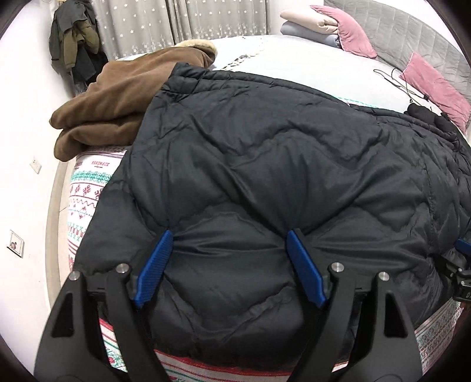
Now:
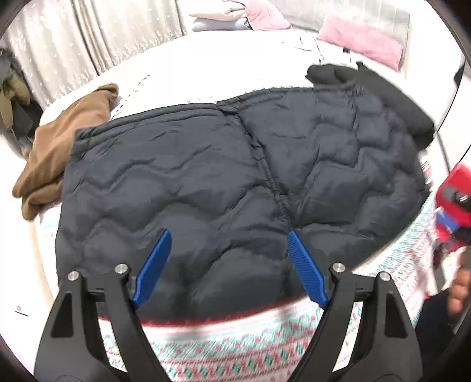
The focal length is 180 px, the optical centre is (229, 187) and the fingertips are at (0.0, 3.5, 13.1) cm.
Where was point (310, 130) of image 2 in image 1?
[446, 167]
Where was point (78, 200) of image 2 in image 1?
[170, 151]
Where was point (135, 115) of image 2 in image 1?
[267, 78]
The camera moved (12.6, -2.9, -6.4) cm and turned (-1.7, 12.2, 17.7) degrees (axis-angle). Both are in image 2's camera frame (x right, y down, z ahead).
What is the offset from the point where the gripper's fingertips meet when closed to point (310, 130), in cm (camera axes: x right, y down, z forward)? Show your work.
Same point in image 1: (446, 167)
Lens distortion: too large to triangulate
Depth ≈ 25.1 cm
Right of the camera ≈ 12.8 cm
Down from the camera ≈ -8.9 cm
Offset = (right, down, depth) − fingertips = (12.8, -8.9, 25.1) − (0.0, 3.5, 13.1) = (12.8, -12.4, 12.0) cm
Would the fingertips close on that exact spot? no
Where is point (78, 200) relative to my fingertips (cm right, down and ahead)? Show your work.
Same point in image 1: (170, 151)
Lens distortion: too large to triangulate
Depth ≈ 18.8 cm
Right of the camera ≈ -21.3 cm
Down from the camera ≈ 1.9 cm
Offset = (right, down, depth) − fingertips = (-21.3, 1.9, 18.8) − (0.0, 3.5, 13.1) = (-21.3, -1.6, 5.7) cm
Would the fingertips close on that exact spot? no
